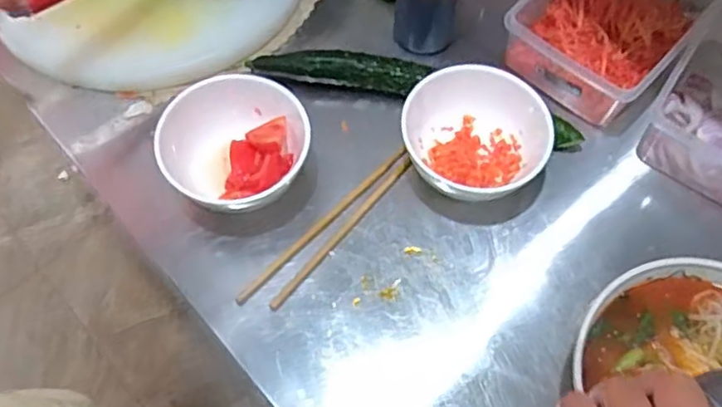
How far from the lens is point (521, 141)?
2.091 feet

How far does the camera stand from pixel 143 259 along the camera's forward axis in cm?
145.6

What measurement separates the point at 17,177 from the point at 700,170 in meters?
1.539

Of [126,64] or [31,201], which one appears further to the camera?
[31,201]

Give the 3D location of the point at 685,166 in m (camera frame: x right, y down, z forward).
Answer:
(0.323, -0.037, 0.646)

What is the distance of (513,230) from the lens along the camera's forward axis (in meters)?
0.628

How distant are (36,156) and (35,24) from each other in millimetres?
1077

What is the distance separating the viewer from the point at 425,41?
715 mm

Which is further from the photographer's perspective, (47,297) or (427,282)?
(47,297)

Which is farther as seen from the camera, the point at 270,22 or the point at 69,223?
the point at 69,223

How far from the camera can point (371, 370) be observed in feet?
1.856

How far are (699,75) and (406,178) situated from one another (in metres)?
0.345

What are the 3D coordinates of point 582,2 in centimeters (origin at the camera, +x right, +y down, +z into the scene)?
(23.9, -21.7, 69.7)

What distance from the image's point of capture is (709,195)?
64.0 centimetres

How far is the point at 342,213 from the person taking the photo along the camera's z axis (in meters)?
0.619

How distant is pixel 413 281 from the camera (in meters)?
0.588

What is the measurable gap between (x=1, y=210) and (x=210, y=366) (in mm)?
664

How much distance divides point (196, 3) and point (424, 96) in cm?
28.3

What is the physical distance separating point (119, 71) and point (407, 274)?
0.372 m

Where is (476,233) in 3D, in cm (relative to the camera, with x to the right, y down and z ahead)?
(11.2, 2.9, 62.4)

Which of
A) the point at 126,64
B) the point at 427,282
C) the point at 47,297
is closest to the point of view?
the point at 427,282

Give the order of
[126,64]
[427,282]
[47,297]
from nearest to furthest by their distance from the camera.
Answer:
1. [427,282]
2. [126,64]
3. [47,297]

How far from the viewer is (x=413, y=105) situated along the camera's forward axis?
2.060 ft
